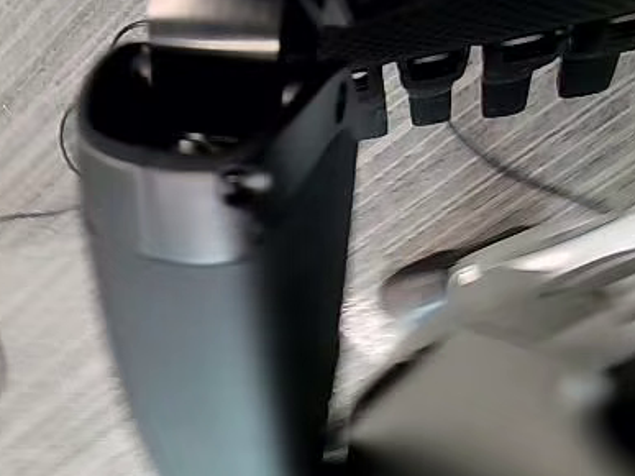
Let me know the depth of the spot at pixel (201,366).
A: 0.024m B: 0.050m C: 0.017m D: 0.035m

B

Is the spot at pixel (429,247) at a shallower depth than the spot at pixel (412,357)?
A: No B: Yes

A

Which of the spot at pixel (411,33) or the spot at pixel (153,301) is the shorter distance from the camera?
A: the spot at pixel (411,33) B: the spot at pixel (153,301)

B

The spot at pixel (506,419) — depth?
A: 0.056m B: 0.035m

A

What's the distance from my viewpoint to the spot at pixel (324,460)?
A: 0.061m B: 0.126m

A

